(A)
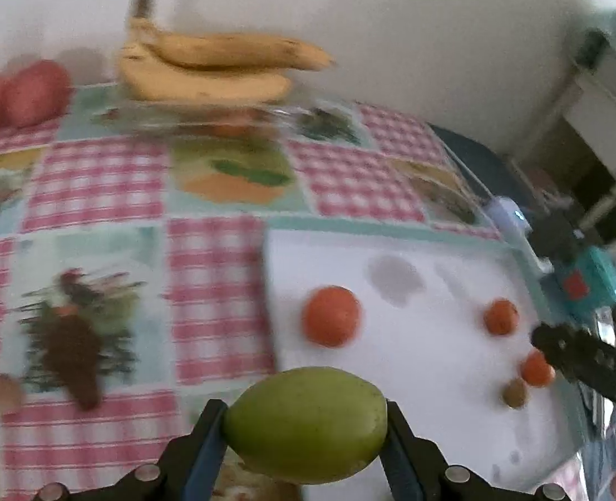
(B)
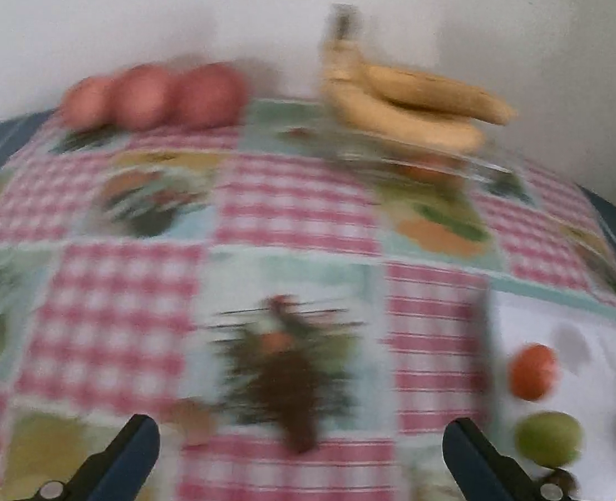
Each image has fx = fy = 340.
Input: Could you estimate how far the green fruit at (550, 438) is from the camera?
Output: 0.143 m
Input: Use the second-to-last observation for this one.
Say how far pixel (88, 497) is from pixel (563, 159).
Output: 0.865 m
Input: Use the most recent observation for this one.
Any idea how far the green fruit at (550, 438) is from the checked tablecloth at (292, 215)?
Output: 0.236 m
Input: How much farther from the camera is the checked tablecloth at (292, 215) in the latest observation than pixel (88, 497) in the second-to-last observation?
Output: 0.207 m
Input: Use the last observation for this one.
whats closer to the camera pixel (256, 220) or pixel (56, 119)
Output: pixel (256, 220)
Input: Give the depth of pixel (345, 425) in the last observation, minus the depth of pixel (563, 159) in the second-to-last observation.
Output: -0.418 m
